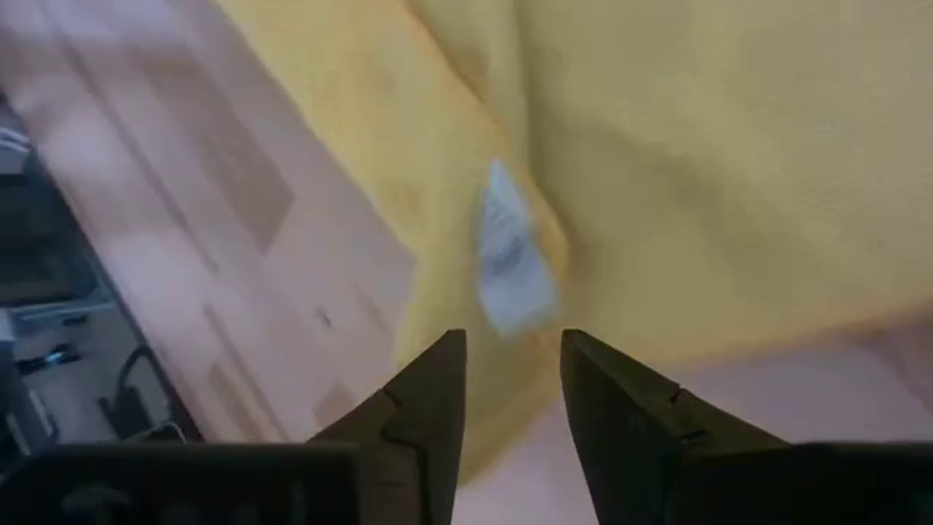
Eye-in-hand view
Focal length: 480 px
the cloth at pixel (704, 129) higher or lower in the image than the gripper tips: higher
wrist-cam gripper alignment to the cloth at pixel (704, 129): right: 49 mm, up: 47 mm
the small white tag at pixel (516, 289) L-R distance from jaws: right: 3 mm
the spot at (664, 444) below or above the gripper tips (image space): below
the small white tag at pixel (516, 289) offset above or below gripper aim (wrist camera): up: 4 mm
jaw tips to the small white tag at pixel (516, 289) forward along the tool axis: 24 mm
